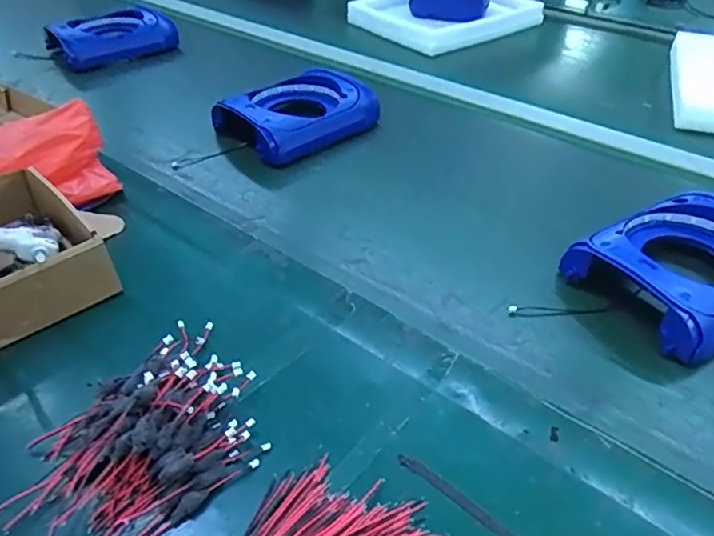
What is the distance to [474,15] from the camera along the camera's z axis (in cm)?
111.9

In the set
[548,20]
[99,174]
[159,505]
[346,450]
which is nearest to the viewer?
[159,505]

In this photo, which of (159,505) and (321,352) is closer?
(159,505)

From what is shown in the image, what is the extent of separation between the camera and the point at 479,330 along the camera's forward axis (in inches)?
22.45

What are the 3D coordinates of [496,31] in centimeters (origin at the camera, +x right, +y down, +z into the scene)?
(27.6, -46.6, 110.4)

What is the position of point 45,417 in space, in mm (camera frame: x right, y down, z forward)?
(-264, 127, 490)

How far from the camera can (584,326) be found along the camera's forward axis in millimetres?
573

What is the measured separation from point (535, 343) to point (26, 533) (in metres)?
0.45

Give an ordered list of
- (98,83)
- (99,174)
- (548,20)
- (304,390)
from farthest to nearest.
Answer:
(548,20) > (98,83) > (99,174) > (304,390)

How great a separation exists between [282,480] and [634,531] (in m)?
0.26

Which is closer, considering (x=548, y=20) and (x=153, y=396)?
(x=153, y=396)

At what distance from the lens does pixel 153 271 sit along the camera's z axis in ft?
2.08

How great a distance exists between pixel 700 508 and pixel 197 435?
0.39 m

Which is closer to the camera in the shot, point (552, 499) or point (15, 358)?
point (552, 499)

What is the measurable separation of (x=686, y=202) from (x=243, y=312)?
1.654ft

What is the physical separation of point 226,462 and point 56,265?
256 mm

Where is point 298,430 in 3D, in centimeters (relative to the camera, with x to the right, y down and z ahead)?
(-4.8, 13.4, 47.1)

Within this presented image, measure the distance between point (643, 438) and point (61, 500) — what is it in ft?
1.50

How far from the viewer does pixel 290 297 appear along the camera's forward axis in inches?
23.49

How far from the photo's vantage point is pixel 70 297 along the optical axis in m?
0.56

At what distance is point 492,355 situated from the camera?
0.54 m

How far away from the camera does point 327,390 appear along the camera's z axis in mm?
510

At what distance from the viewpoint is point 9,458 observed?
45.4cm
